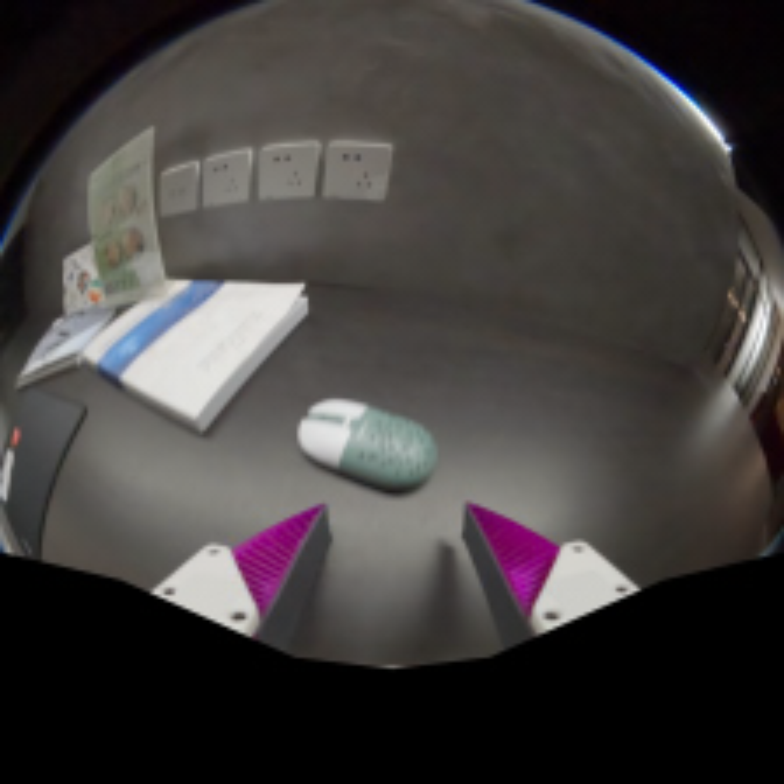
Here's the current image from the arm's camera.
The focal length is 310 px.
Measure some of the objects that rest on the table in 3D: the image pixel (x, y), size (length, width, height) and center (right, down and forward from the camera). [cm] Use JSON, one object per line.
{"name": "green and white mouse", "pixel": [365, 442], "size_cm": [10.6, 5.7, 2.7], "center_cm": [-1.9, 4.2, 23.6]}

